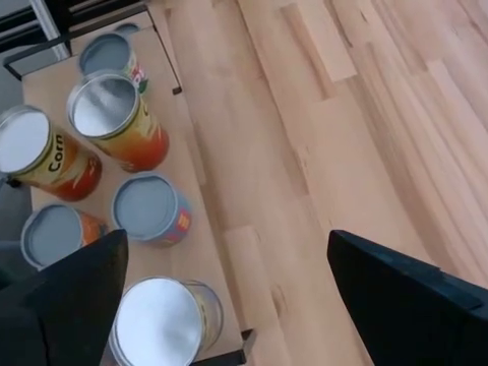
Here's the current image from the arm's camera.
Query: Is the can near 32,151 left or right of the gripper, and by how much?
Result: 0.160m to the left.
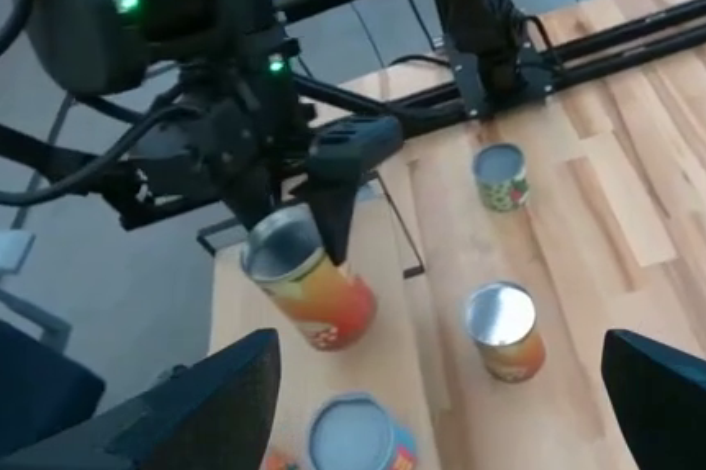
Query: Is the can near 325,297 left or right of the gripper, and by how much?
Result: 0.061m to the left.
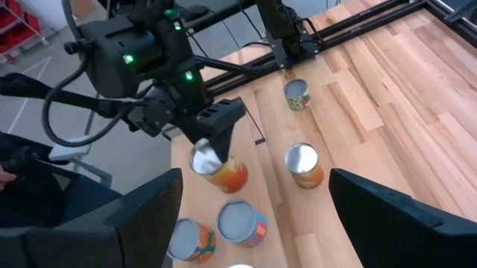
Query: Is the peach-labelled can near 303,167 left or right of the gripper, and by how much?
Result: 0.121m to the right.
